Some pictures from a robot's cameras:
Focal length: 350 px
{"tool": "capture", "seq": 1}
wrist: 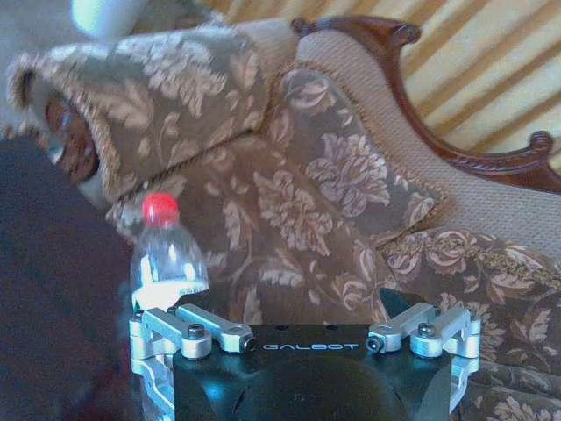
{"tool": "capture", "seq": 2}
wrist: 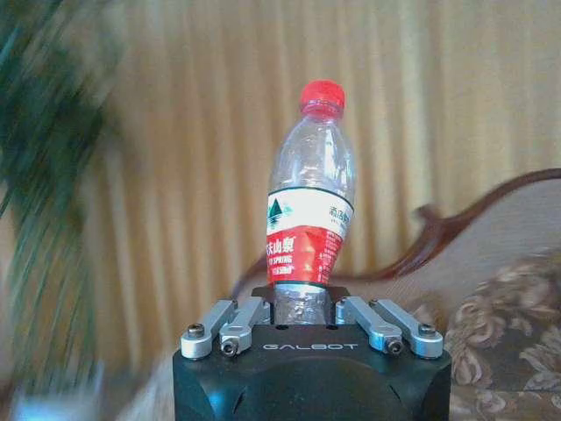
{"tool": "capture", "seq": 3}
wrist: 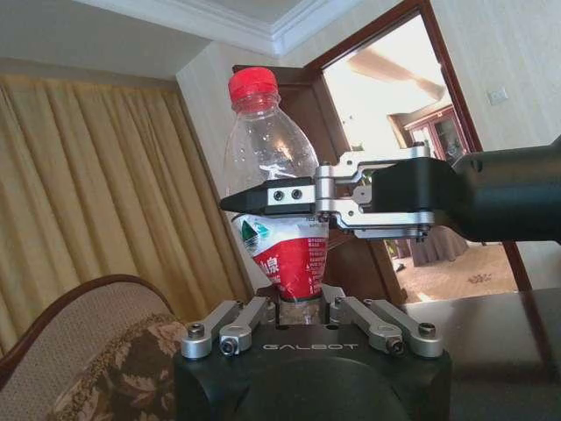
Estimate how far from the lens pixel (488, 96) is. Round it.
6 ft
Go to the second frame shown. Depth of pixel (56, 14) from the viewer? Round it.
5 ft
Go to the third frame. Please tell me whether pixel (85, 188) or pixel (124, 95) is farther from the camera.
Pixel (124, 95)
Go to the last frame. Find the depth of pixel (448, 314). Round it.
2 ft
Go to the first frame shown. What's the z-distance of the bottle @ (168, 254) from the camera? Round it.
1 ft
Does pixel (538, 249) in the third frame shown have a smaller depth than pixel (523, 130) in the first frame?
No
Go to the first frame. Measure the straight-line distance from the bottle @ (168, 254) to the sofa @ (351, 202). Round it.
3 ft
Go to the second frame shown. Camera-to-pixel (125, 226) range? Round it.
7 ft
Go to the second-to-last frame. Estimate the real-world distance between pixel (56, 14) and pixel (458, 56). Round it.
6 ft
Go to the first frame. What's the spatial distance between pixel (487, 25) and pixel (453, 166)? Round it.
2 ft
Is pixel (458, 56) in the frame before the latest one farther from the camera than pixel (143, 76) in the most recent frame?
No
